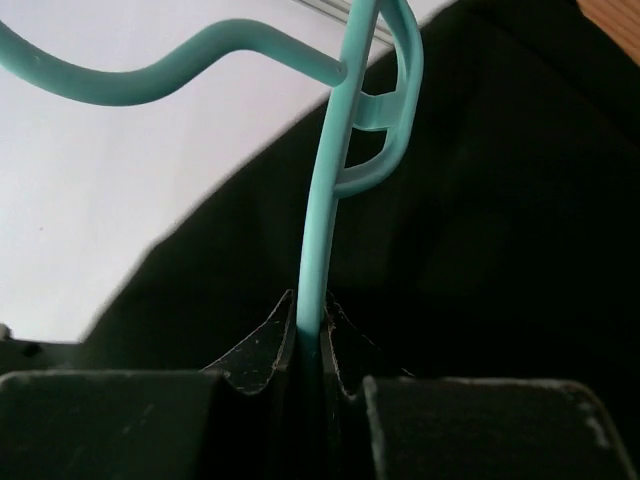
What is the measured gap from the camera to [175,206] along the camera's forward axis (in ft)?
2.516

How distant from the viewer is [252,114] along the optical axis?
78.9 cm

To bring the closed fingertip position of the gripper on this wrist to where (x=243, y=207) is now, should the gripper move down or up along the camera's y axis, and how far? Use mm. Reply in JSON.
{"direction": "up", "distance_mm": 37}

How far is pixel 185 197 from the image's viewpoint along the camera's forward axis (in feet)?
2.528

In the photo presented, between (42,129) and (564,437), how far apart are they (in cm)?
84.1

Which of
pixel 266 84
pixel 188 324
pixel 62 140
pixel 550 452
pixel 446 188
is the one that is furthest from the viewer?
pixel 266 84

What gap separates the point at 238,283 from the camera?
0.555 ft

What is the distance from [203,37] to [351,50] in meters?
0.038

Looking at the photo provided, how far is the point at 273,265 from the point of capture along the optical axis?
0.575 ft

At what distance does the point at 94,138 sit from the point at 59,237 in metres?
0.191

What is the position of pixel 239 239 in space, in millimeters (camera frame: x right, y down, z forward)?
(-36, -2, 177)

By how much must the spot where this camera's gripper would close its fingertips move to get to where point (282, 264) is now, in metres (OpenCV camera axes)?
(-0.013, -0.011, 0.027)

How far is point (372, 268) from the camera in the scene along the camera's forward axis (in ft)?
0.591

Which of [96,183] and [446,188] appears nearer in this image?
[446,188]

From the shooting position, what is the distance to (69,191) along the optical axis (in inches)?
27.61

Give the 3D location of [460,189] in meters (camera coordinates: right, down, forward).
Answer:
(0.066, -0.025, 0.184)

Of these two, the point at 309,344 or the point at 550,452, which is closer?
the point at 550,452

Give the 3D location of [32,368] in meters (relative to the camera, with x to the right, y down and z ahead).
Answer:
(-0.136, 0.059, 0.184)

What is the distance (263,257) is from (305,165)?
4.8cm

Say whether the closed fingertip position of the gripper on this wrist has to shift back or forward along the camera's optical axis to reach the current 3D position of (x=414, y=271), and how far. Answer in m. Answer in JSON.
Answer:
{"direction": "forward", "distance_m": 0.031}

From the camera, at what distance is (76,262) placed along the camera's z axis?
28.47 inches

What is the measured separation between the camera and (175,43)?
72.0cm

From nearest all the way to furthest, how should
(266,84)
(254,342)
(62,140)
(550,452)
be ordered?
1. (550,452)
2. (254,342)
3. (62,140)
4. (266,84)

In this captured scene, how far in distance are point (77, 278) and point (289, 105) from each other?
0.533 m

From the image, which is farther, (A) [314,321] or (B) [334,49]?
(B) [334,49]

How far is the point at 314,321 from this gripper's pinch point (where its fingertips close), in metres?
0.044
